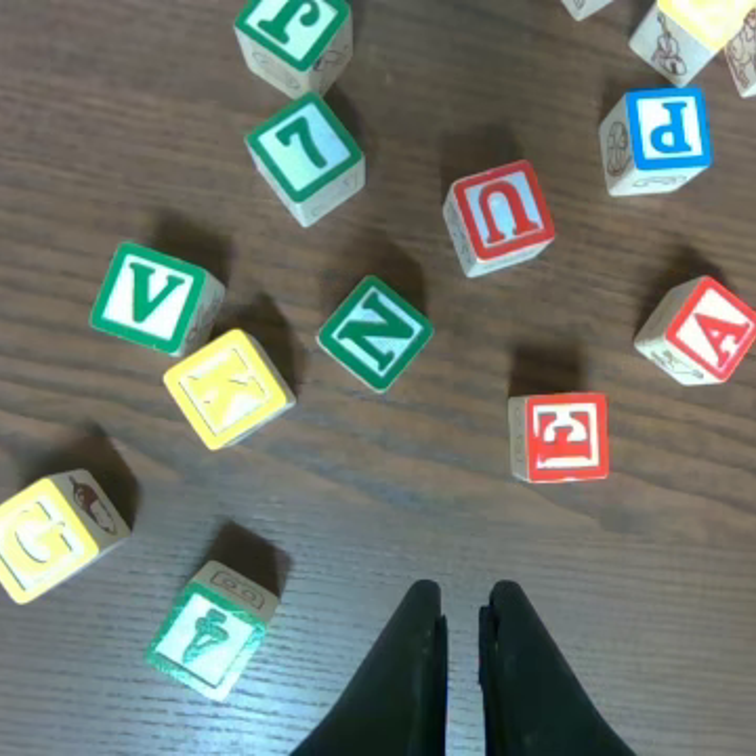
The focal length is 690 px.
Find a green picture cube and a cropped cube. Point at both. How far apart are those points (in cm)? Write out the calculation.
Green picture cube: at (376, 332), depth ~ 23.0 cm
Cropped cube: at (204, 647), depth ~ 22.0 cm
Difference across the image ~ 11.6 cm
Depth difference = 23.0 - 22.0 = 1.0 cm
Distance = sqrt(difference across the image**2 + depth difference**2) = sqrt(11.6**2 + 1.0**2) = 11.6 cm
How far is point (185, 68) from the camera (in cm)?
25.6
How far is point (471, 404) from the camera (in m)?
0.264
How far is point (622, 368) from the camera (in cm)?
27.3
